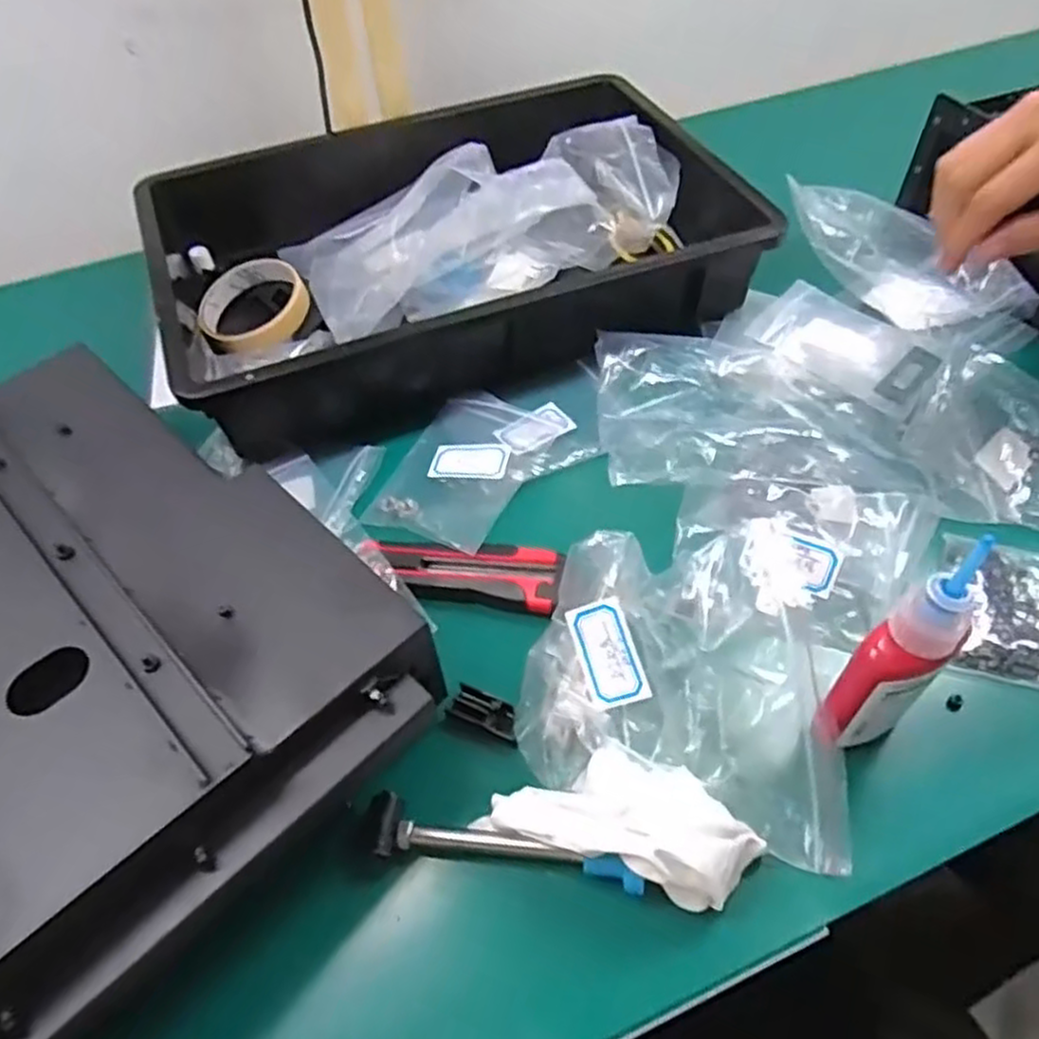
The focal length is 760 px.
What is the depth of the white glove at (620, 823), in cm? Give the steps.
Edges: (493, 794), (735, 888)
Actual size: about 12.0 cm
Apparent size = sqrt((735 - 493)^2 + (888 - 794)^2) = 260 px
Distance = focal length * actual size / apparent size = 760 * 12.0 / 260 = 35.1 cm
